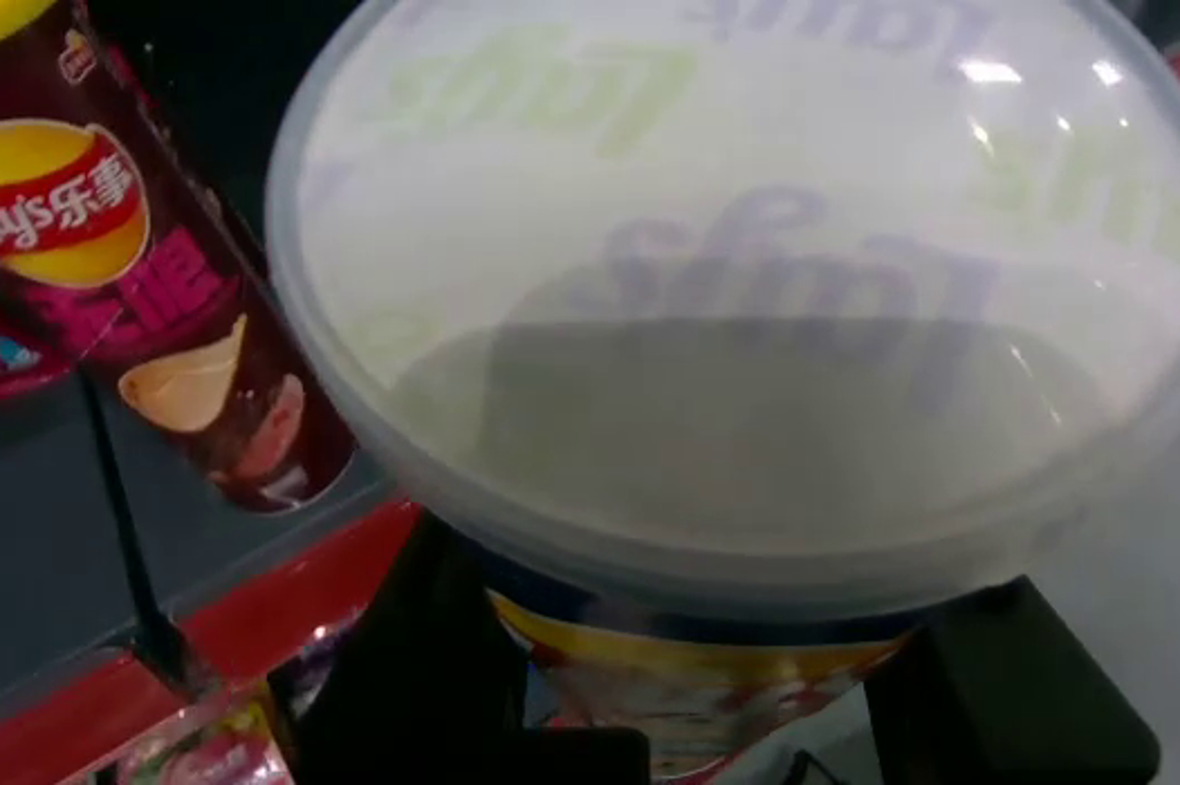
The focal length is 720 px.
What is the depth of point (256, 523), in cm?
31.1
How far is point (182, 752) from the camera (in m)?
0.62
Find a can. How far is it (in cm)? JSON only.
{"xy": [54, 189], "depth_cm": 18.9}
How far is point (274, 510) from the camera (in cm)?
31.0
